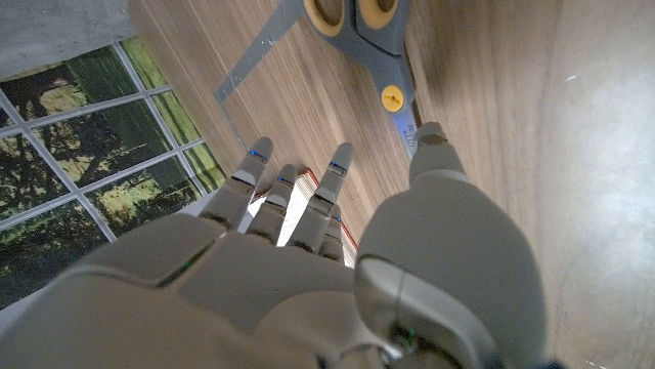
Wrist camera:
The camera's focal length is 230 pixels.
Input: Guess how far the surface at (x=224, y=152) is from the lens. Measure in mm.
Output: 526 mm.
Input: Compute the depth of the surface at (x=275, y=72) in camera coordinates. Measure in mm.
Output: 244 mm.
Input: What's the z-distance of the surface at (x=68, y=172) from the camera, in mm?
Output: 460 mm.
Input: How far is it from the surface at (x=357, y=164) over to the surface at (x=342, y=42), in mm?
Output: 105 mm.
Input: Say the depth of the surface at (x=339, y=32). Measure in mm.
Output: 156 mm.
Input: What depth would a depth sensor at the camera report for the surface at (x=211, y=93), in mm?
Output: 397 mm.
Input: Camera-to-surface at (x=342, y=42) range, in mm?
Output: 159 mm.
